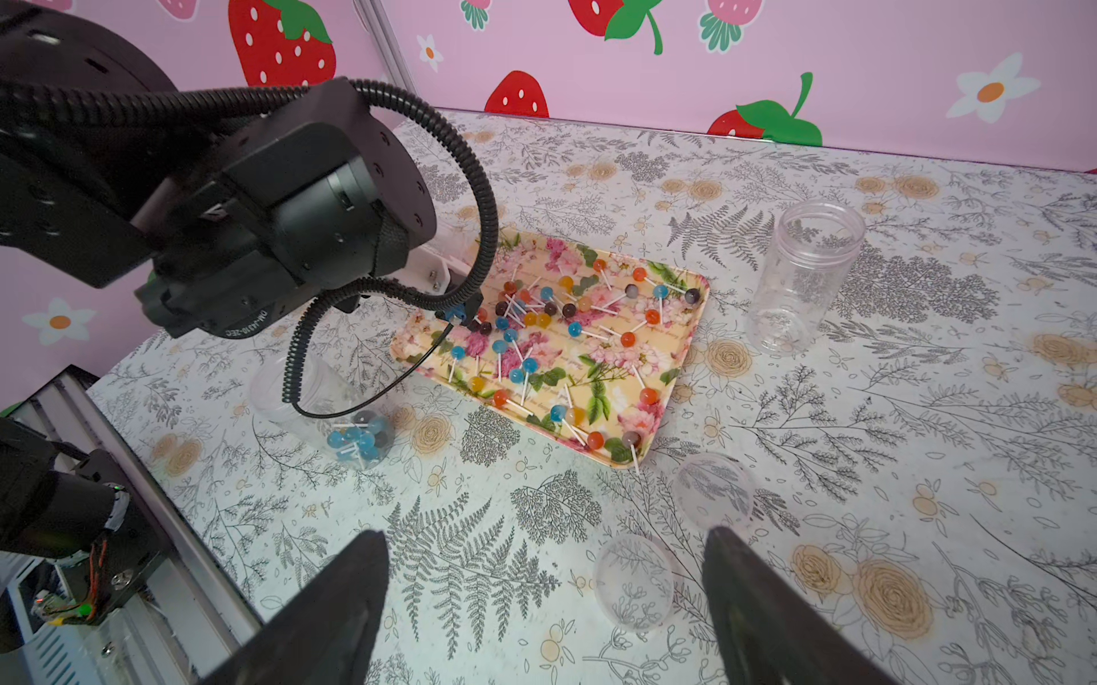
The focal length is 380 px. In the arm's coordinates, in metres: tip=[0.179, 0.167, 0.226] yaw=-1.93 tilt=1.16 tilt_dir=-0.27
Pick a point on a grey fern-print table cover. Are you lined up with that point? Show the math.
Grey fern-print table cover: pixel (891, 415)
Spot straight below the gripper: (605, 629)
Gap right in the picture: about 0.236 m
Gap up in the picture: about 0.126 m
Picture right, in the arm's axes = (cos(yaw), sin(yaw)) = (cos(-1.93), sin(-1.93)) = (-0.352, -0.936)
Picture up, in the arm's axes = (-sin(yaw), cos(yaw)) = (0.936, -0.352)
Move = gap right * picture right + gap up * picture up = 0.236 * (-0.352, -0.936) + 0.126 * (0.936, -0.352) = (0.035, -0.265) m
Target = tip + move = (0.179, 0.167) + (0.035, -0.265) = (0.214, -0.098) m
Length of the move = sqrt(0.035^2 + (-0.265)^2) = 0.267 m
Lined up (within 0.02 m)? 0.267 >= 0.02, so no
